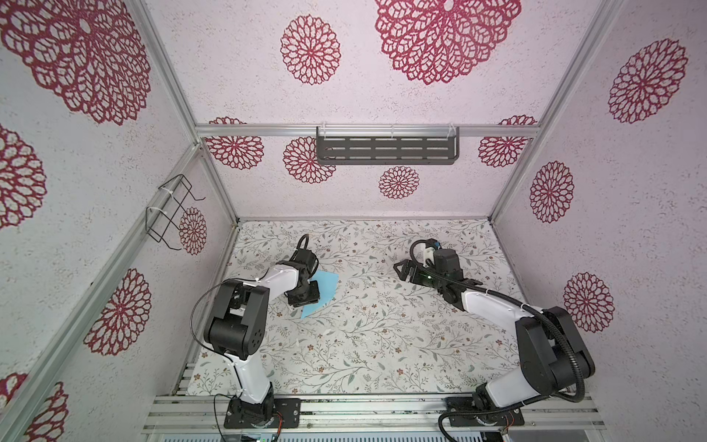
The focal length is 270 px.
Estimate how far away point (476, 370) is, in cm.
83.5
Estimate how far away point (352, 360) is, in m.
0.85
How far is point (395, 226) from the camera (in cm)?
121.8
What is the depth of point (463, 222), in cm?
123.8
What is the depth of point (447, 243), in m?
1.16
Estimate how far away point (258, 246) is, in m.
1.14
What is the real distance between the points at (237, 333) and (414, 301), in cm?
64.9
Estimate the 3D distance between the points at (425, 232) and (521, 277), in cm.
41.5
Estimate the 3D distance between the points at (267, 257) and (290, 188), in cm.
30.6
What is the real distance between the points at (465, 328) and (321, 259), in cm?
58.0
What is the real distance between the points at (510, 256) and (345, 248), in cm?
70.0
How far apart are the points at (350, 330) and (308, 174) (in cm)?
62.8
